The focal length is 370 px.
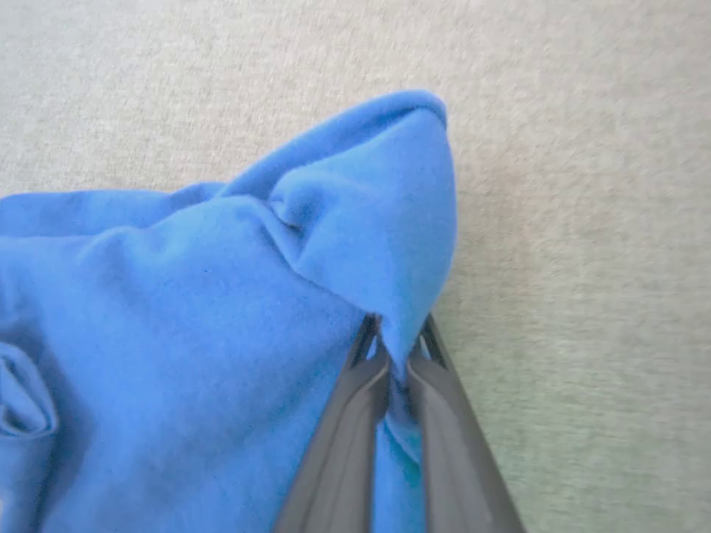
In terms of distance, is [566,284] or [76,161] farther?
[76,161]

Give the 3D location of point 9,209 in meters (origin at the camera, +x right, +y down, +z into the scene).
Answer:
(-0.147, -0.024, 0.167)

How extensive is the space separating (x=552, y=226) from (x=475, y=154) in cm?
4.5

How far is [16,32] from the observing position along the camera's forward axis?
11.01 inches

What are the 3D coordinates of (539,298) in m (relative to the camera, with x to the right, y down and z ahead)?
(0.069, 0.012, 0.130)

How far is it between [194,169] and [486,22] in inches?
6.37

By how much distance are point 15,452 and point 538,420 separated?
177 millimetres

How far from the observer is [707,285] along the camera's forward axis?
11.8cm

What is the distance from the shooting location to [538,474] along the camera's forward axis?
0.390 feet

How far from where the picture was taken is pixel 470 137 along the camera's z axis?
155 mm

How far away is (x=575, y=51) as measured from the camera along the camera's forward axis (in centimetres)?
15.8

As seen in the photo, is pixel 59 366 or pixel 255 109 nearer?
pixel 59 366

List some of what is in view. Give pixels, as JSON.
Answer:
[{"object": "crumpled blue T-shirt", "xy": [187, 318]}]

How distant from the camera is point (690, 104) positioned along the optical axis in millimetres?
138

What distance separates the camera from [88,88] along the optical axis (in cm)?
22.5

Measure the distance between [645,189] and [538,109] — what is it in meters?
0.056

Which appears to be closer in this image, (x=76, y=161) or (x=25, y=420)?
(x=25, y=420)

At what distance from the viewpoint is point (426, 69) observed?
0.566ft
